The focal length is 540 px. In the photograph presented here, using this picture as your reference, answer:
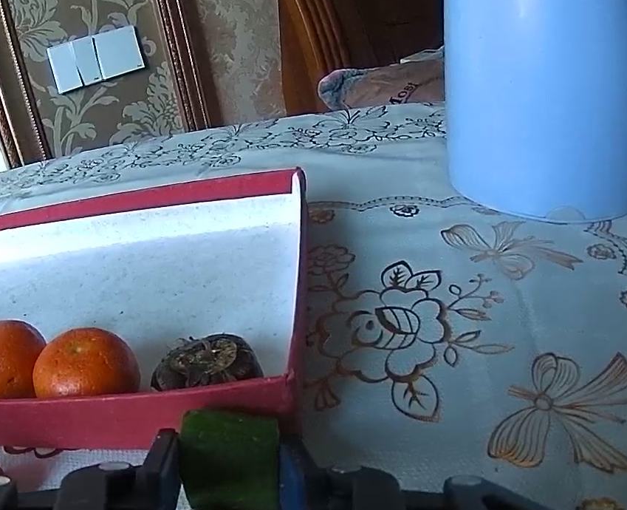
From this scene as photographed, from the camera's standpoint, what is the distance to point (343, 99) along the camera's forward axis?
1101mm

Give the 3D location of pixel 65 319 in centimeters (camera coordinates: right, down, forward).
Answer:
(-13.5, 3.4, 27.8)

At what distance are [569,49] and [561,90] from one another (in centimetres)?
2.6

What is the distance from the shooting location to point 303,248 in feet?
0.866

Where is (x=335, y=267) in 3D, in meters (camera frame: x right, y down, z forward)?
(0.012, 0.006, 0.298)

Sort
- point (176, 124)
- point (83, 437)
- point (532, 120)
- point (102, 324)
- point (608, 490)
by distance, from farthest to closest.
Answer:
point (176, 124), point (532, 120), point (102, 324), point (83, 437), point (608, 490)

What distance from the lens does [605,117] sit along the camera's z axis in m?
0.298

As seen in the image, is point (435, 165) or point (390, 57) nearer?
point (435, 165)

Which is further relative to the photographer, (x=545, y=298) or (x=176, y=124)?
(x=176, y=124)

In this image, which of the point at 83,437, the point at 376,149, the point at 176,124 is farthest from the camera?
the point at 176,124

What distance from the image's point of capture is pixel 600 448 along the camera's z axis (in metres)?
0.165

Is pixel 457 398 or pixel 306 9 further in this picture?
pixel 306 9

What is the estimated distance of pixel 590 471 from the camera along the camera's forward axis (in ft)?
0.517

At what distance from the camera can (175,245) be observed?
33.7 cm

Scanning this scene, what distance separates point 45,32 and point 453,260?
2.878ft

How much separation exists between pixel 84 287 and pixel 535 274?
25.3cm

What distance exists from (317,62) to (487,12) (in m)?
0.894

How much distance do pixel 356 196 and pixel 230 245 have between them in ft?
0.333

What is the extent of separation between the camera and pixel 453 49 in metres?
0.341

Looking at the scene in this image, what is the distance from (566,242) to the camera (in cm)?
29.3

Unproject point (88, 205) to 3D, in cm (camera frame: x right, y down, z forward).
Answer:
(-14.9, -3.5, 34.5)

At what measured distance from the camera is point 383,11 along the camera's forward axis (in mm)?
1262

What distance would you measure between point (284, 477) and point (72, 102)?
3.172 ft
